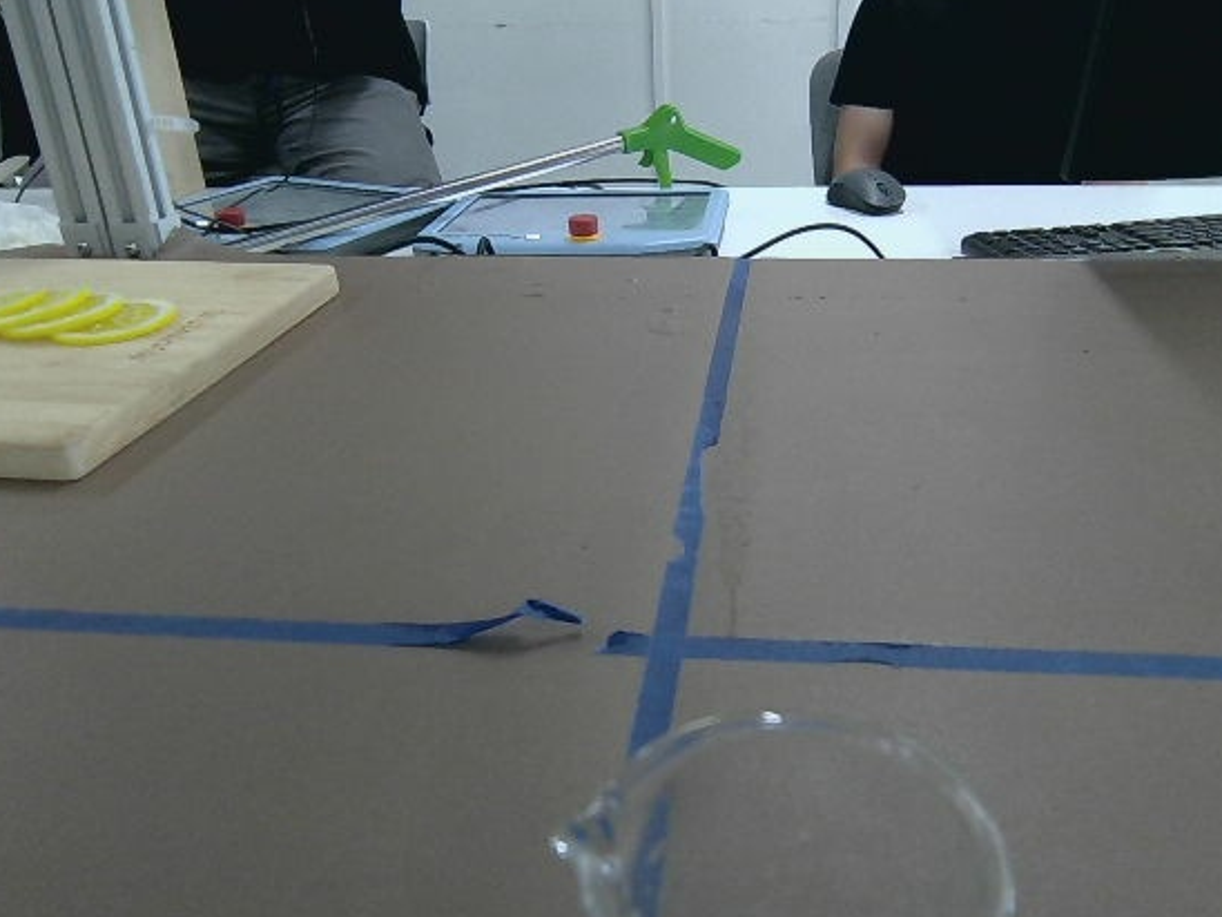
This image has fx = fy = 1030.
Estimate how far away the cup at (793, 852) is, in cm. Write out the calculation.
True span ≈ 9.6 cm
Edge pixels: (556, 852), (1004, 852)
Apparent span = 1004 − 556 = 448 px
Depth = focal length × true span ÷ apparent span = 1030 × 9.6 ÷ 448 = 22.1 cm
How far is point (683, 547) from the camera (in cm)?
34.8
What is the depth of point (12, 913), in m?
0.22
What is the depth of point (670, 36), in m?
2.38
